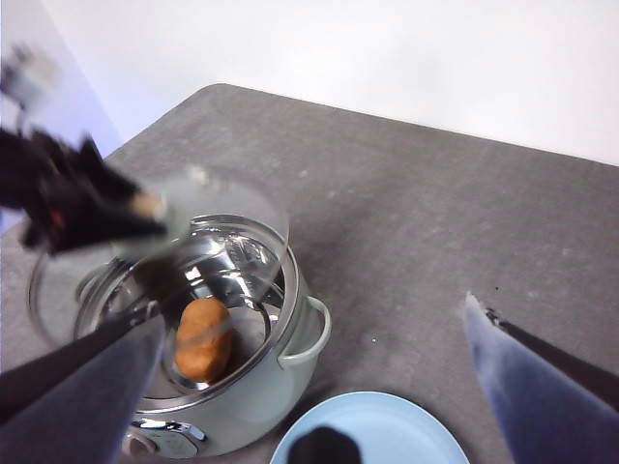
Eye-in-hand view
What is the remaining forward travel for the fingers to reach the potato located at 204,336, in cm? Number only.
26.4
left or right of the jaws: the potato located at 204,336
left
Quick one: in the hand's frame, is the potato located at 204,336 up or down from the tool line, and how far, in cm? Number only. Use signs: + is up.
-19.2
